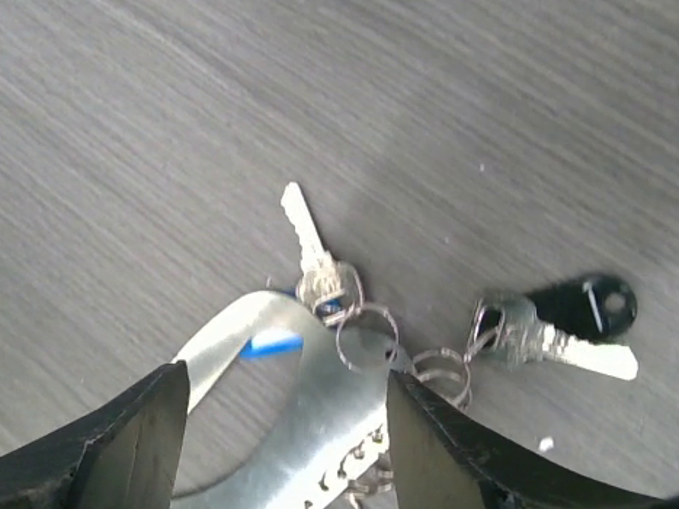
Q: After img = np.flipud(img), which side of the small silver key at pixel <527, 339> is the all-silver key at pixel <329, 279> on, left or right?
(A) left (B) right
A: (A)
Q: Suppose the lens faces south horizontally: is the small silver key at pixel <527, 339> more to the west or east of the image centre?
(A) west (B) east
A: (A)
